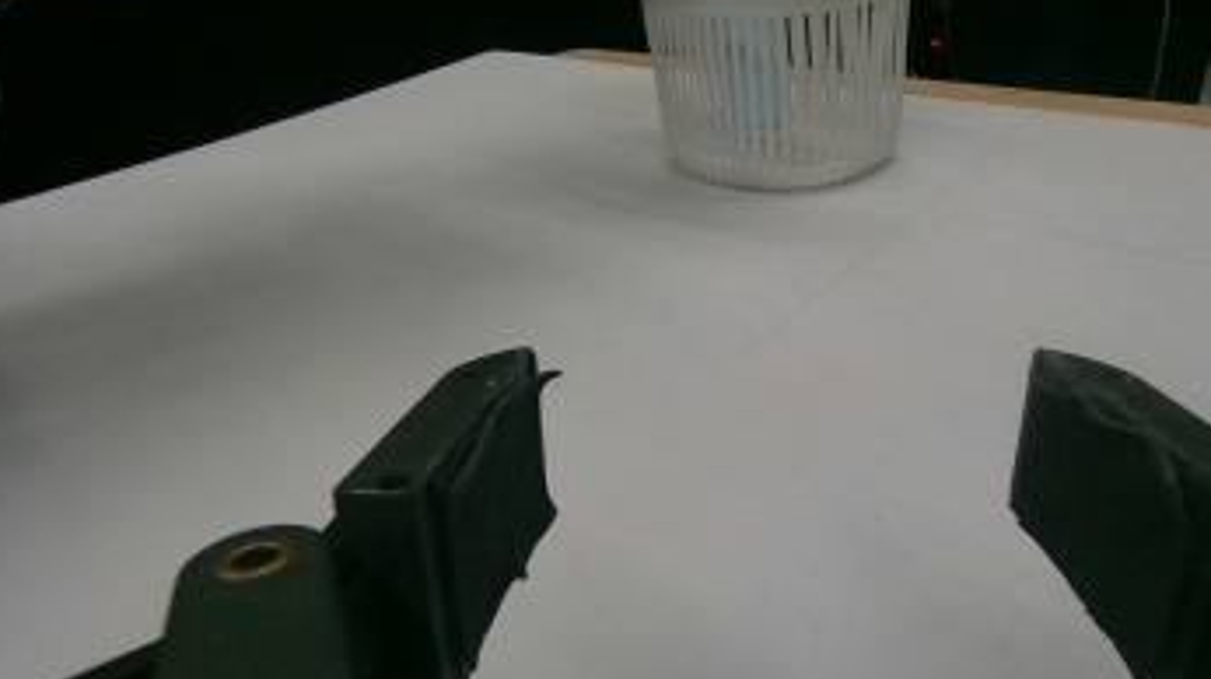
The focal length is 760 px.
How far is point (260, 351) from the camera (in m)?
0.297
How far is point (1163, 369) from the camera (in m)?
0.230
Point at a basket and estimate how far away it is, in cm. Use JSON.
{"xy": [775, 75], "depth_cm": 32.8}
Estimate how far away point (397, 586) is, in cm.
7.0
